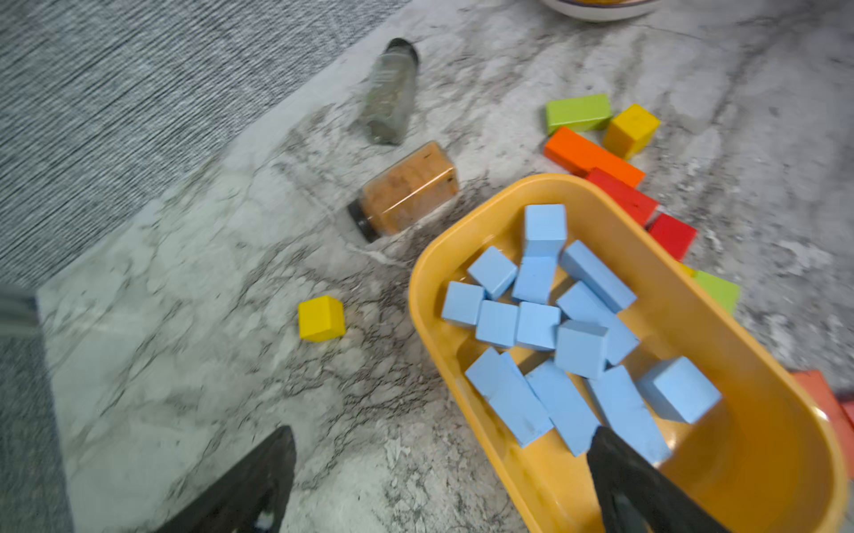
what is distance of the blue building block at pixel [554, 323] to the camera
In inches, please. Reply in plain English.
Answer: The range from the camera to the blue building block at pixel [554, 323] is 8.9 inches.
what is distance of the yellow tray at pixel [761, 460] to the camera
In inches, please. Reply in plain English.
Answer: The range from the camera to the yellow tray at pixel [761, 460] is 7.1 inches.
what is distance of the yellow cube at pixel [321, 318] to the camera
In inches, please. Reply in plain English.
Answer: The range from the camera to the yellow cube at pixel [321, 318] is 10.2 inches.
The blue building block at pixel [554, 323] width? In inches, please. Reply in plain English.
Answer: The physical width of the blue building block at pixel [554, 323] comes out to 1.1 inches.
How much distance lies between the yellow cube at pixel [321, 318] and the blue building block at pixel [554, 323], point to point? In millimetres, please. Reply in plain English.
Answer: The straight-line distance between the yellow cube at pixel [321, 318] and the blue building block at pixel [554, 323] is 192 millimetres.
